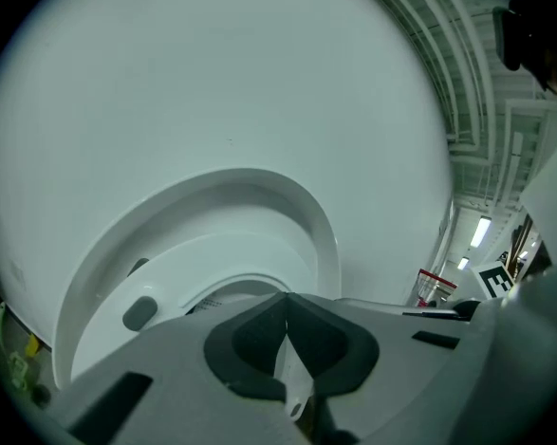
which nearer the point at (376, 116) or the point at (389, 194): the point at (376, 116)
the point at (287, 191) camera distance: 195 mm
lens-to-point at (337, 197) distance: 283 mm
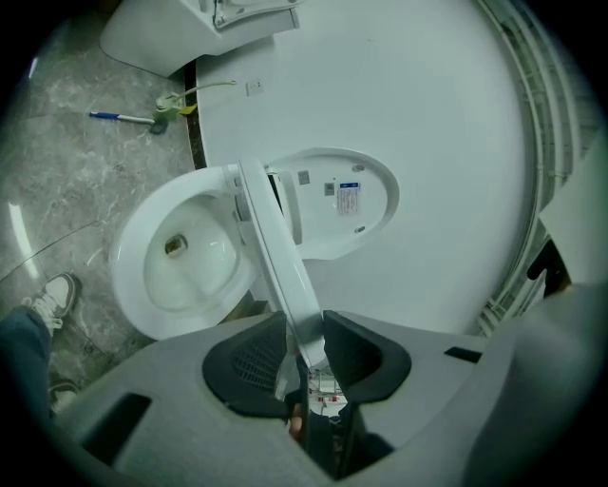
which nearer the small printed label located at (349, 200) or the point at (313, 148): the point at (313, 148)
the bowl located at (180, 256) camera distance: 426 mm
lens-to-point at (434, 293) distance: 827 mm
